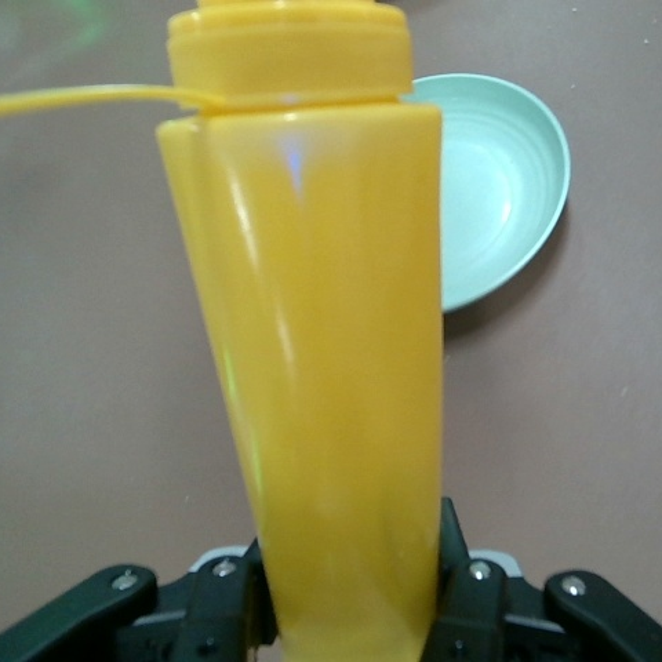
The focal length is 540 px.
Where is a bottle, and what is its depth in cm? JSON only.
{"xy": [306, 182], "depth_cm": 6.9}
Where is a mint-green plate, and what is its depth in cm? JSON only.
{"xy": [505, 148], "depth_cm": 37.2}
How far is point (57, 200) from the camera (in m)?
0.518
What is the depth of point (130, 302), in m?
0.433
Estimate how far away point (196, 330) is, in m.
0.401
